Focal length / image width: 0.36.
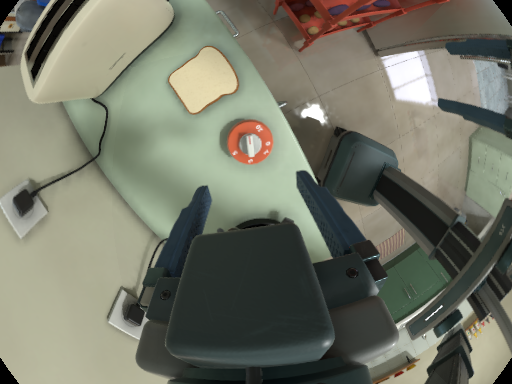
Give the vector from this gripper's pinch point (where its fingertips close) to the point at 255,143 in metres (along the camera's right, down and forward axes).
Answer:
(0.002, -0.080, 0.149)

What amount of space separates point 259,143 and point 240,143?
34 mm

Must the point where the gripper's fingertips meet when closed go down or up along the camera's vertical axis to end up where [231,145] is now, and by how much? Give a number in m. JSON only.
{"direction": "up", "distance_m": 0.079}

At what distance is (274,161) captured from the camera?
37.4cm

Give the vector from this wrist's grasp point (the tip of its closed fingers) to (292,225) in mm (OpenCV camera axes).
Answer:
(13, 15, -120)

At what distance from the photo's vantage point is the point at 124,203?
0.399m

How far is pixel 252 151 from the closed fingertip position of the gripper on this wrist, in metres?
0.153

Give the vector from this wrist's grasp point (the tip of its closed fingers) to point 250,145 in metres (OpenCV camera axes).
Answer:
(-0.006, -0.073, 0.134)

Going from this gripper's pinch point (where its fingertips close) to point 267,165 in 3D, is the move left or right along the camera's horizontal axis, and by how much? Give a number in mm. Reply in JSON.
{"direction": "right", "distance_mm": 27}

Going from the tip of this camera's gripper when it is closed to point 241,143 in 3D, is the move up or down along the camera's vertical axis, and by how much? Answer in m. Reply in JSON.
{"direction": "up", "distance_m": 0.080}

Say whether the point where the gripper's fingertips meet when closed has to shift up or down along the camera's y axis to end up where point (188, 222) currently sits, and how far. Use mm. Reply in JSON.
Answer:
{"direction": "down", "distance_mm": 26}

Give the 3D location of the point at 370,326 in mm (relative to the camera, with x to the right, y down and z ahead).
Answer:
(32, 37, 34)

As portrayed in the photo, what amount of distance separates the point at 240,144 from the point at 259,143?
34 mm

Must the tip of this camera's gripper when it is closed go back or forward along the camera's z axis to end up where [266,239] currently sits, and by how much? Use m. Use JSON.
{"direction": "back", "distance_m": 0.123}

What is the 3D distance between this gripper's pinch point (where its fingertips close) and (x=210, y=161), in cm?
22.6

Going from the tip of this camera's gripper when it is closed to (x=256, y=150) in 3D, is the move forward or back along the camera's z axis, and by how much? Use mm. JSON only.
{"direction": "forward", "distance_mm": 155}

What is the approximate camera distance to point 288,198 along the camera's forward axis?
417mm

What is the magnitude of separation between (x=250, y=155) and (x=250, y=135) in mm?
35

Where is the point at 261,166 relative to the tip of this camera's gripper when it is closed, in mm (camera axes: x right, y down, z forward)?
(14, -47, 210)

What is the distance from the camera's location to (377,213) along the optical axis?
1552 mm
